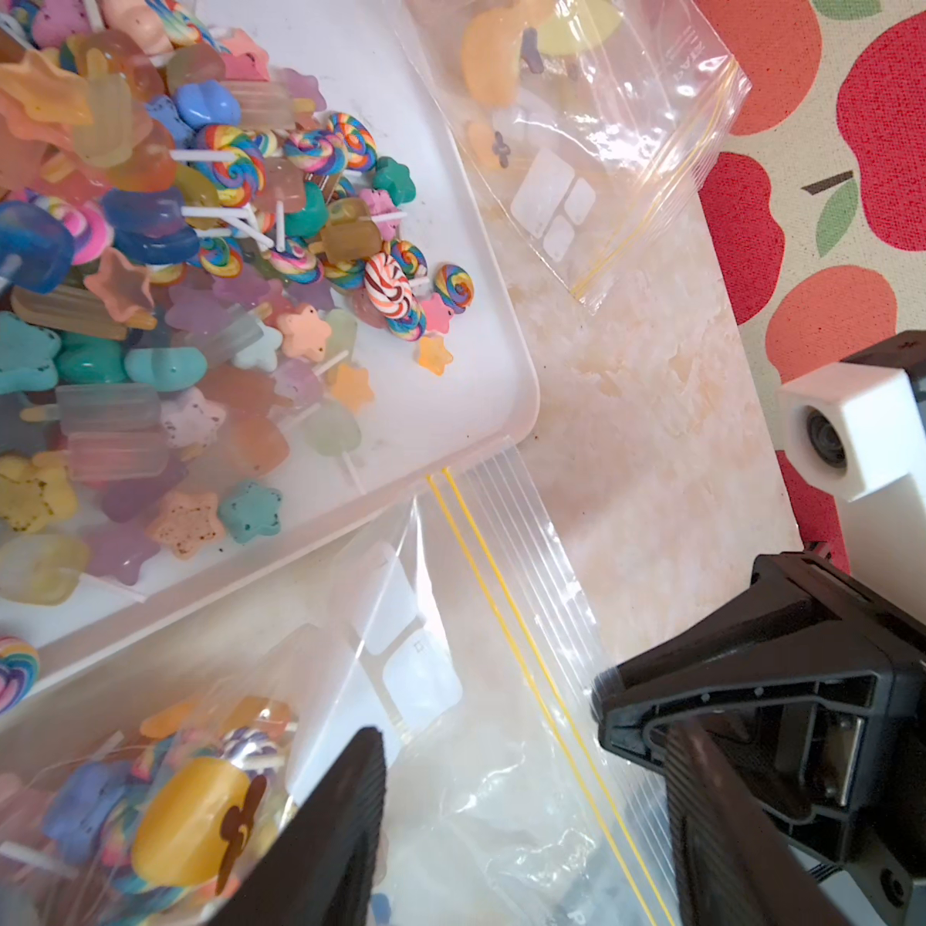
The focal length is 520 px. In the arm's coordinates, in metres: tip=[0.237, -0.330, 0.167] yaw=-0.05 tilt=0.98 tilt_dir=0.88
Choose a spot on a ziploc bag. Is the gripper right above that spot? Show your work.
Ziploc bag: pixel (149, 834)
Spot straight below the gripper: (264, 670)
Offset right in the image ~ -0.040 m
Offset up in the image ~ -0.029 m
Image right, in the arm's axes = (cos(yaw), sin(yaw)) = (cos(-0.05), sin(-0.05)) = (0.999, -0.050)
Image up, in the arm's axes = (-sin(yaw), cos(yaw)) = (0.050, 0.999)
Move = offset right * image right + offset up * image up = -0.040 * (0.999, -0.050) + (-0.029) * (0.050, 0.999) = (-0.041, -0.027) m
Target = tip + move = (0.237, -0.330) + (-0.041, -0.027) = (0.196, -0.357) m
Length of the move = sqrt((-0.041)**2 + (-0.027)**2) = 0.049 m
Lined up (within 0.02 m)? 0.049 >= 0.02, so no
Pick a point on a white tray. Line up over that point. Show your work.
White tray: pixel (431, 422)
Spot straight below the gripper: (264, 670)
Offset right in the image ~ 0.070 m
Offset up in the image ~ 0.110 m
Image right, in the arm's axes = (cos(yaw), sin(yaw)) = (cos(-0.05), sin(-0.05)) = (0.999, -0.050)
Image up, in the arm's axes = (-sin(yaw), cos(yaw)) = (0.050, 0.999)
Move = offset right * image right + offset up * image up = 0.070 * (0.999, -0.050) + 0.110 * (0.050, 0.999) = (0.075, 0.106) m
Target = tip + move = (0.237, -0.330) + (0.075, 0.106) = (0.312, -0.224) m
Length of the move = sqrt(0.075**2 + 0.106**2) = 0.130 m
Lined up already (within 0.02 m)? 0.130 >= 0.02, so no
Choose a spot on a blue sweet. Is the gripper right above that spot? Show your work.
Blue sweet: pixel (15, 368)
Spot straight below the gripper: (264, 670)
Offset right in the image ~ -0.086 m
Offset up in the image ~ 0.085 m
Image right, in the arm's axes = (cos(yaw), sin(yaw)) = (cos(-0.05), sin(-0.05)) = (0.999, -0.050)
Image up, in the arm's axes = (-sin(yaw), cos(yaw)) = (0.050, 0.999)
Move = offset right * image right + offset up * image up = -0.086 * (0.999, -0.050) + 0.085 * (0.050, 0.999) = (-0.082, 0.089) m
Target = tip + move = (0.237, -0.330) + (-0.082, 0.089) = (0.155, -0.241) m
Length of the move = sqrt((-0.082)**2 + 0.089**2) = 0.121 m
Lined up (within 0.02 m)? 0.121 >= 0.02, so no
